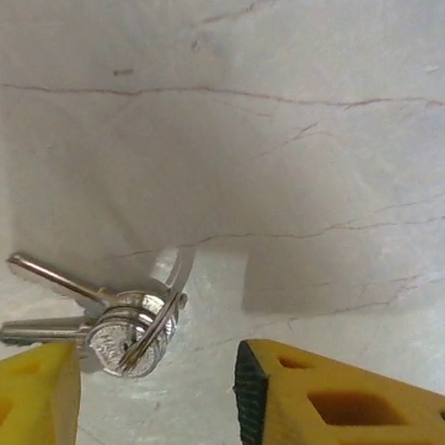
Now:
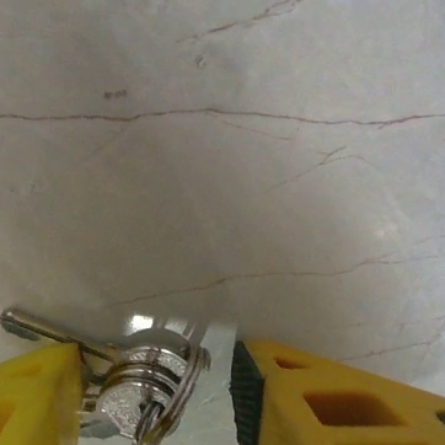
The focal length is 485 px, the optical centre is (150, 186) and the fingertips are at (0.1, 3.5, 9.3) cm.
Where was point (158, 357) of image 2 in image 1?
[143, 301]
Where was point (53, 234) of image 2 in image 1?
[64, 192]
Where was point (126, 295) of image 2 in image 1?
[124, 249]
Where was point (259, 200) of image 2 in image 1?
[242, 169]
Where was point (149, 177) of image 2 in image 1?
[148, 145]
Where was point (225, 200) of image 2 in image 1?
[213, 168]
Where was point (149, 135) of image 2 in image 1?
[150, 109]
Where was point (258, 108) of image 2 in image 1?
[243, 88]
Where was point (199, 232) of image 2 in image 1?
[189, 196]
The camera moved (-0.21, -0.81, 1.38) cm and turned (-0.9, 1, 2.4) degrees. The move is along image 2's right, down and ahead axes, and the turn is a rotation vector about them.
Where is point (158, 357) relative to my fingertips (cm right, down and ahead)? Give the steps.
Match in image 1: (143, 301)
Lens distortion: small
With the camera's turn undone = (143, 301) rotated by (0.9, -1, -2.4) degrees = (139, 293)
Disparity in y = 293 - 357 = -64 px
Pixels from centre = 293 - 186 = 107 px
Depth = (focal length · move down - pixels from centre · move ahead) / disparity = (485 · (-0.81) - 107 · 1.38) / (-64) = (-392.85 - 147.66) / (-64) = -540.51 / (-64) = 8.4 cm
Right of the camera = (x - centre x) · depth / focal length = (158 - 150) · 8.4 / 485 = 0.1 cm
Down from the camera = (y - centre y) · depth / focal length = (357 - 186) · 8.4 / 485 = 3.0 cm
From the fingertips = (right, down, depth) - fingertips = (0.1, 3.0, 8.4) - (0.1, 3.5, 9.3) = (0.0, -0.5, -0.9) cm
Would closing now pinch that exact spot? yes
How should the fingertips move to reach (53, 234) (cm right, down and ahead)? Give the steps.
Match in image 1: (64, 192)
Lens distortion: small
With the camera's turn undone = (64, 192) rotated by (0.9, -1, -2.4) degrees = (55, 188)
Disparity in y = 188 - 234 = -46 px
Pixels from centre = 188 - 186 = 2 px
Depth = (focal length · move down - pixels from centre · move ahead) / disparity = (485 · (-0.81) - 2 · 1.38) / (-46) = (-392.85 - 2.76) / (-46) = -395.61 / (-46) = 8.6 cm
Right of the camera = (x - centre x) · depth / focal length = (53 - 150) · 8.6 / 485 = -1.7 cm
Down from the camera = (y - centre y) · depth / focal length = (234 - 186) · 8.6 / 485 = 0.9 cm
From the fingertips = (right, down, depth) - fingertips = (-1.7, 0.9, 8.6) - (0.1, 3.5, 9.3) = (-1.8, -2.6, -0.7) cm
Would closing now pinch that exact spot? no
